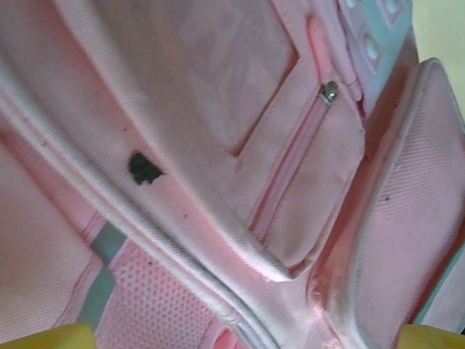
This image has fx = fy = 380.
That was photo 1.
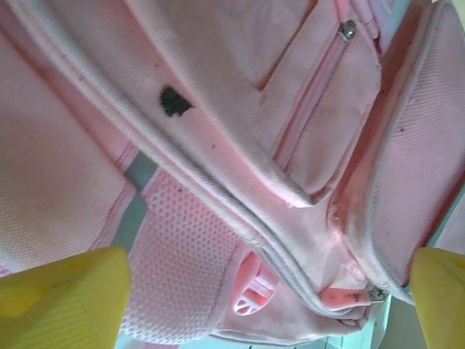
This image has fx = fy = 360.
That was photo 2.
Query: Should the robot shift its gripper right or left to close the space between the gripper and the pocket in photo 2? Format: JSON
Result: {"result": "right"}
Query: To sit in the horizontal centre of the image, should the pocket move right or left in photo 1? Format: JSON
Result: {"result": "left"}
